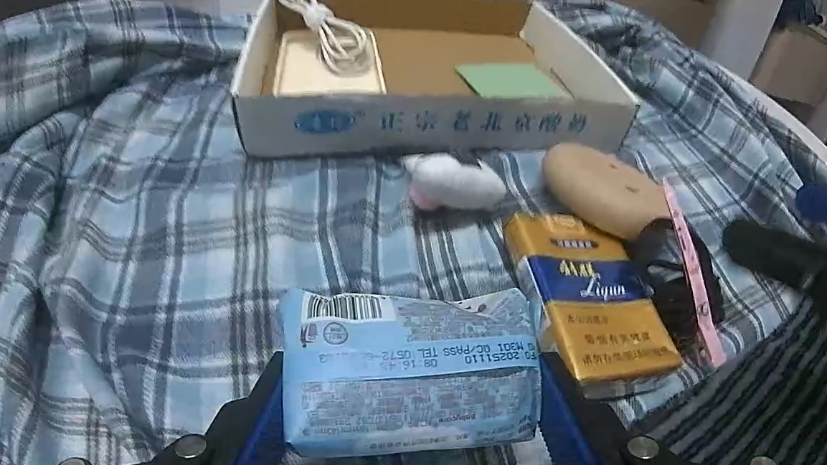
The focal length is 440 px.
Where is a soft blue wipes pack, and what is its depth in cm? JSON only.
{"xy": [379, 374], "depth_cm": 10.0}
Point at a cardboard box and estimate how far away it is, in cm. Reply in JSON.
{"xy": [426, 34], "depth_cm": 35.9}
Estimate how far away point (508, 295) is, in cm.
11.8
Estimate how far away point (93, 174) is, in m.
0.207
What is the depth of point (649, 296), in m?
0.172
